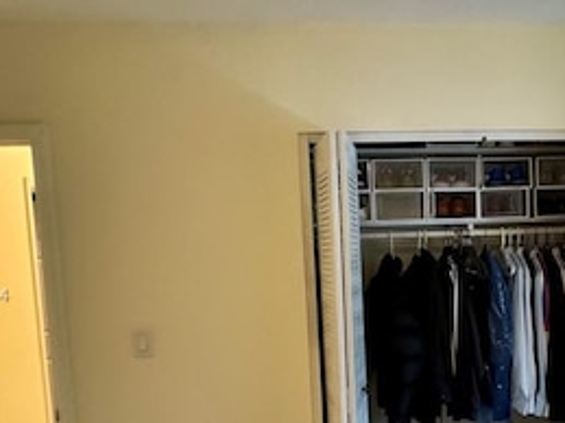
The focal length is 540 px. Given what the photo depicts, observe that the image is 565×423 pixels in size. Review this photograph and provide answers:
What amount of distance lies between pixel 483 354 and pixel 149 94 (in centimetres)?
183

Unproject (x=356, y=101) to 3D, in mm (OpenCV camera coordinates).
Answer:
(332, -434, 2315)

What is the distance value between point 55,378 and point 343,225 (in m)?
1.33

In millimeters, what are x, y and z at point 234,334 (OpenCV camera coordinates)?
(-172, 526, 2338)

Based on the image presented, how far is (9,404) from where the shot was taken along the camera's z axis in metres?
3.57

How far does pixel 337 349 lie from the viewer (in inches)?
77.3

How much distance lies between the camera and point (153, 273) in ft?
7.89

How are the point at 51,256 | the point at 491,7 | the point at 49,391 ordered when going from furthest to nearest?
the point at 49,391
the point at 51,256
the point at 491,7

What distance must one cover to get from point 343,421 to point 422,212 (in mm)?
1230

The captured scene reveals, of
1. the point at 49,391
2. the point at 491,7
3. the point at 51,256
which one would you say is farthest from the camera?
the point at 49,391

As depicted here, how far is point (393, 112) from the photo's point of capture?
7.51 feet

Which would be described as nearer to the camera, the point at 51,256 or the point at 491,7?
the point at 491,7

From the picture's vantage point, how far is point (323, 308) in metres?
2.22

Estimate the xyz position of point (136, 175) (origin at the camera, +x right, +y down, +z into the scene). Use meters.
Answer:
(-0.53, -0.11, 2.44)

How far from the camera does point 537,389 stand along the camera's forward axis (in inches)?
91.9

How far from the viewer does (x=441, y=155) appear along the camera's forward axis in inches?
109

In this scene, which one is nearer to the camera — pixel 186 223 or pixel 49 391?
pixel 186 223

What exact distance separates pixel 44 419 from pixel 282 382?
2281 mm

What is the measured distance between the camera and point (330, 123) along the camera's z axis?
2328 mm

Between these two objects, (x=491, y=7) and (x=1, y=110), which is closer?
(x=491, y=7)

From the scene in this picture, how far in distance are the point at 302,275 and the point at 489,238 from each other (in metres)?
1.12

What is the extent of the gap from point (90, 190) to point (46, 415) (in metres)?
2.16

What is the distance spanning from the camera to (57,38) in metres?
2.53
